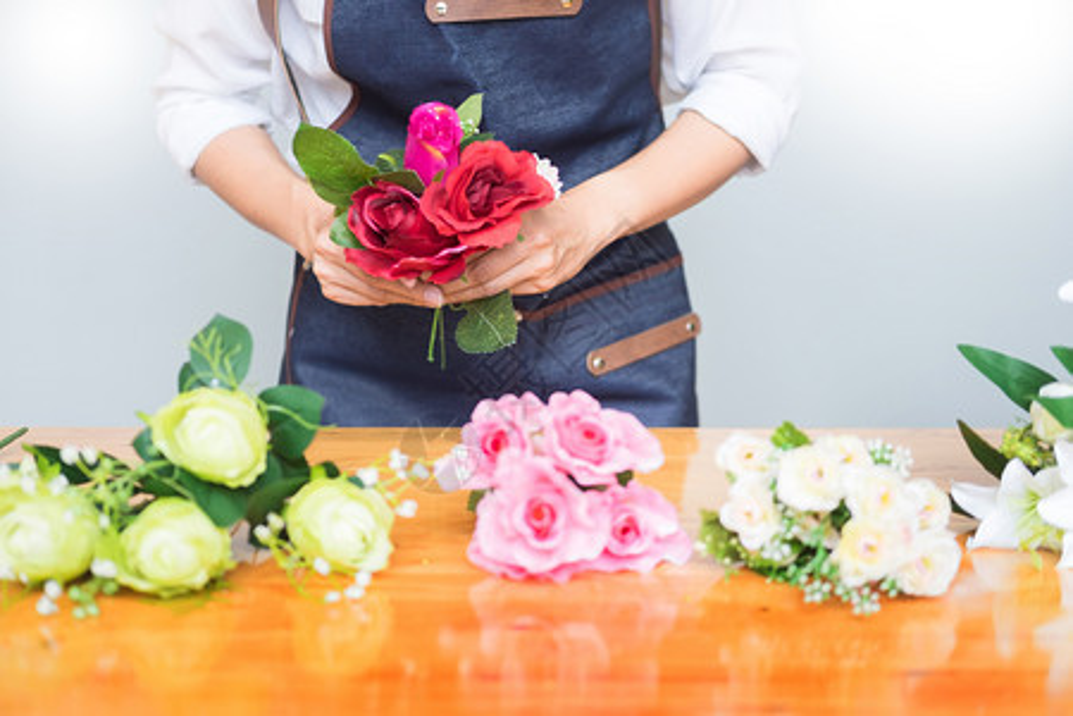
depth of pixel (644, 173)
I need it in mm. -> 2033
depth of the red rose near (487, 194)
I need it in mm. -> 1617
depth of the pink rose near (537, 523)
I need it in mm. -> 1494
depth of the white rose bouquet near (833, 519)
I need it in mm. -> 1476
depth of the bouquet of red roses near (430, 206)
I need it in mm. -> 1591
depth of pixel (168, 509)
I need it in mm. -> 1433
